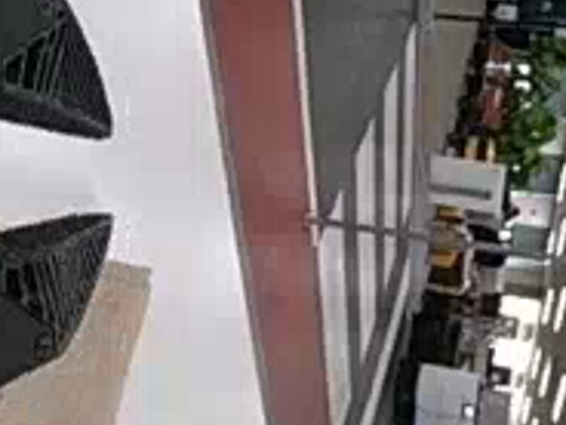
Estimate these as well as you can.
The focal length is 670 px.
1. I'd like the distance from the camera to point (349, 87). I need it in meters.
4.376
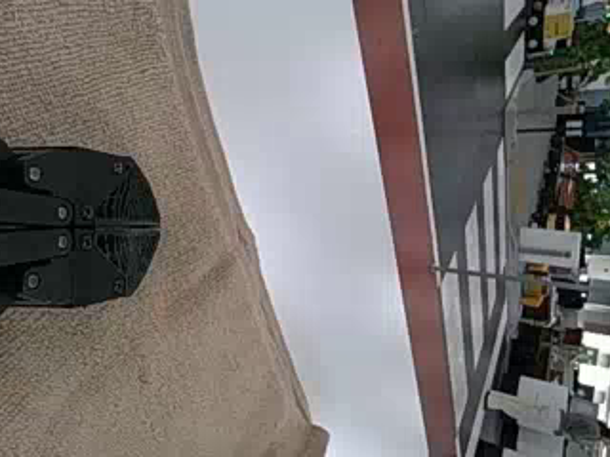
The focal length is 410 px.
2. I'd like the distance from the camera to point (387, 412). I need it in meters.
0.548
